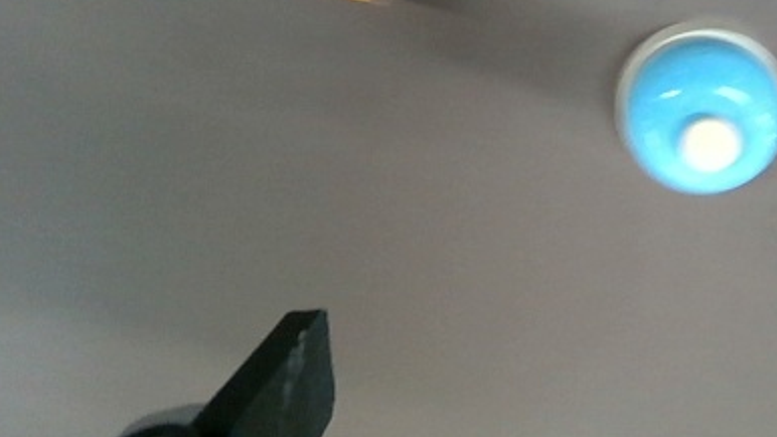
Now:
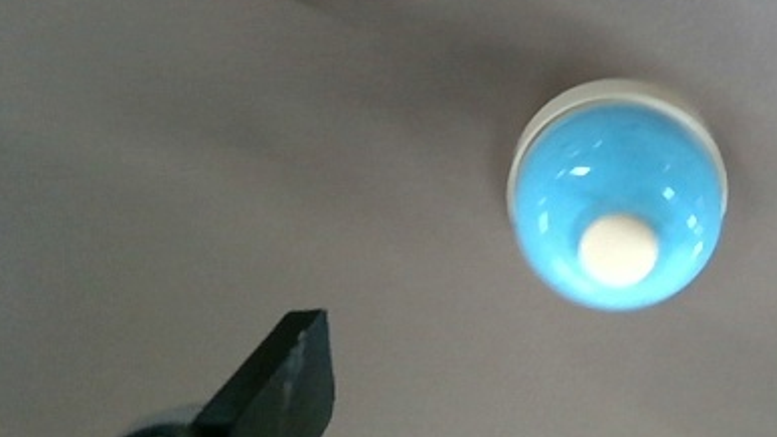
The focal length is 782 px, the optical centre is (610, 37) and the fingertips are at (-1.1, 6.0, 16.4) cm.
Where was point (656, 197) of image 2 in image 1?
[732, 104]
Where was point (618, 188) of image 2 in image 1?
[702, 102]
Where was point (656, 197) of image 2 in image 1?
[732, 104]
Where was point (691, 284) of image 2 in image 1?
[772, 164]
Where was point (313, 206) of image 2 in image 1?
[474, 156]
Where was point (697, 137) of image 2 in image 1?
[754, 54]
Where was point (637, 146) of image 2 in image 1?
[710, 68]
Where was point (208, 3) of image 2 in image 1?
[382, 21]
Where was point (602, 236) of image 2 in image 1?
[696, 138]
